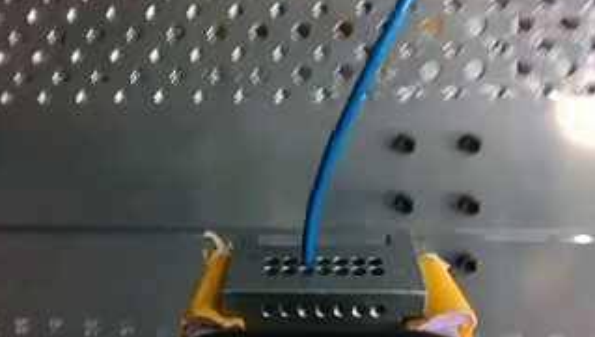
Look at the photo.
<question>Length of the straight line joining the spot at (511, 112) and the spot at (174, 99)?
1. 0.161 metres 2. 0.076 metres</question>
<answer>1.</answer>
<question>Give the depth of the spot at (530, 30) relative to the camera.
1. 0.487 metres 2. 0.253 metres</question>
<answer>2.</answer>
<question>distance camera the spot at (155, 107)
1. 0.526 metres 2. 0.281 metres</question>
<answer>2.</answer>
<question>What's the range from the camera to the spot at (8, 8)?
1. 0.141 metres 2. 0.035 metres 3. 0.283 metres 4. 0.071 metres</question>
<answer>3.</answer>
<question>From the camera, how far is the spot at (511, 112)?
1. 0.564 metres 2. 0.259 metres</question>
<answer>2.</answer>
